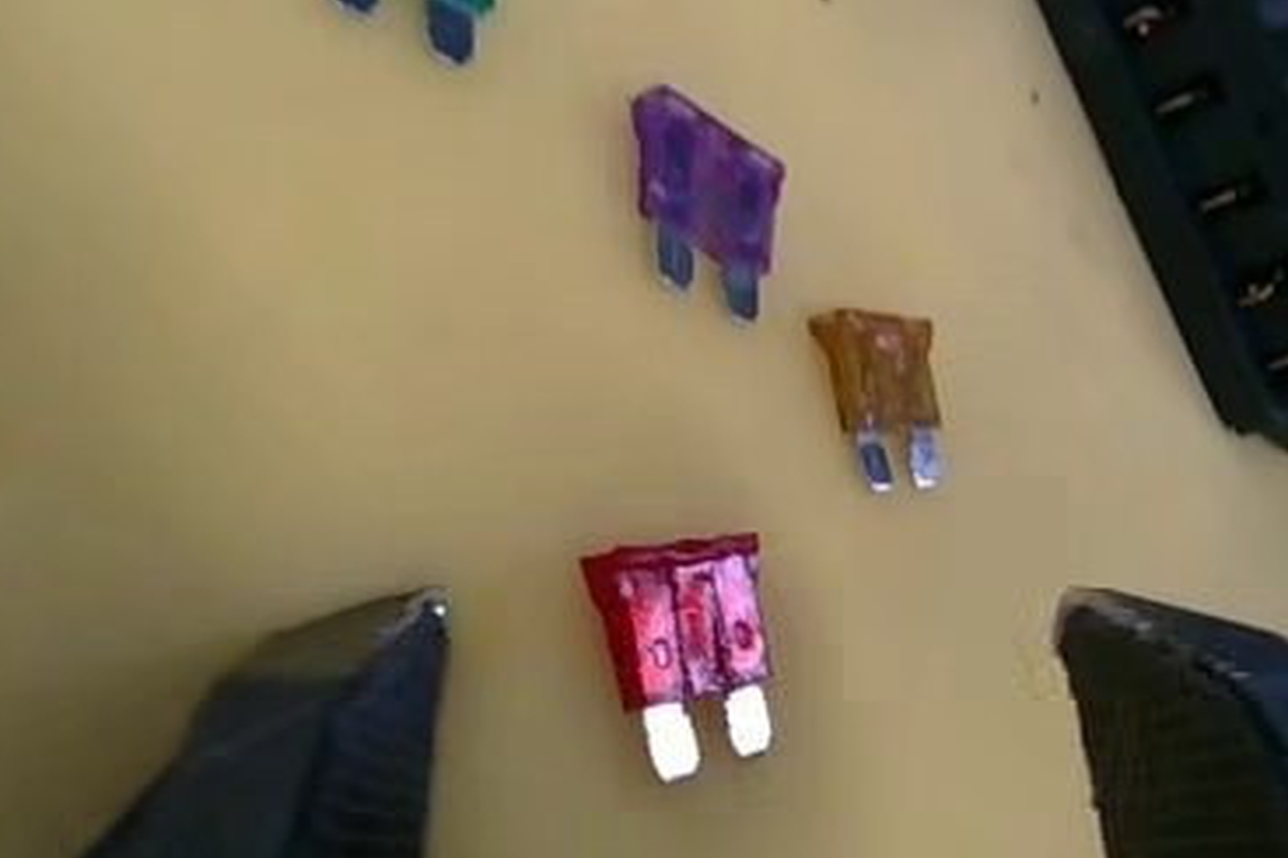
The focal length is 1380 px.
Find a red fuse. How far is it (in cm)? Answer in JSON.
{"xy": [677, 604], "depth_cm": 11.2}
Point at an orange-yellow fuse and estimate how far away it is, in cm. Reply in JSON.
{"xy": [880, 355], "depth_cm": 15.0}
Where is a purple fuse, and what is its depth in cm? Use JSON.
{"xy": [708, 190], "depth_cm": 13.6}
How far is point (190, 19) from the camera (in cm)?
9.9
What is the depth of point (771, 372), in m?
0.140
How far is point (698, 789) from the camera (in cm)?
11.3
